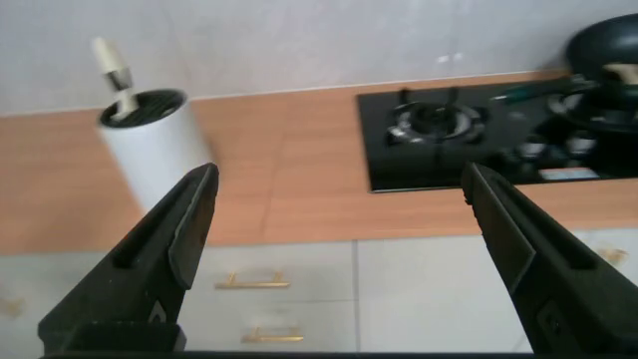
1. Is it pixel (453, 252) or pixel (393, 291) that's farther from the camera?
pixel (393, 291)
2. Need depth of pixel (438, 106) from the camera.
roughly 77.7 centimeters
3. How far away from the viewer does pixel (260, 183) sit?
roughly 66.7 centimeters
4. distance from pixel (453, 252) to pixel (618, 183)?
roughly 31.9 centimeters
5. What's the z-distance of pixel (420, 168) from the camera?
roughly 65.1 centimeters
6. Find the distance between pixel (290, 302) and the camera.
roughly 72.2 centimeters
